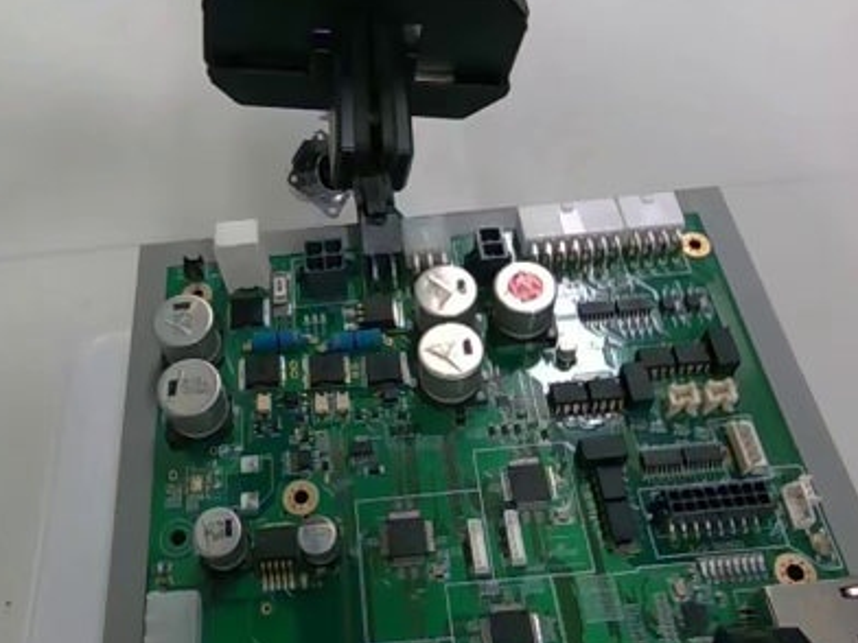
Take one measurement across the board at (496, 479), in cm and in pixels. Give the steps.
True size ≈ 17.1 cm
Endpoints: (152, 506), (800, 456)
Apparent size = sqrt((800 - 152)^2 + (506 - 456)^2) = 650 px
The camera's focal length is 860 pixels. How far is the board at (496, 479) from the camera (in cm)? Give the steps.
Depth = focal length * true size / apparent size = 860 * 17.1 / 650 = 22.6 cm
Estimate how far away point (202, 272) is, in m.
0.275
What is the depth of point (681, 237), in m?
0.266
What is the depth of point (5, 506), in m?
0.394
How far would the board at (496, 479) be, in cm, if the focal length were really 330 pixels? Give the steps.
Depth = focal length * true size / apparent size = 330 * 17.1 / 650 = 8.7 cm
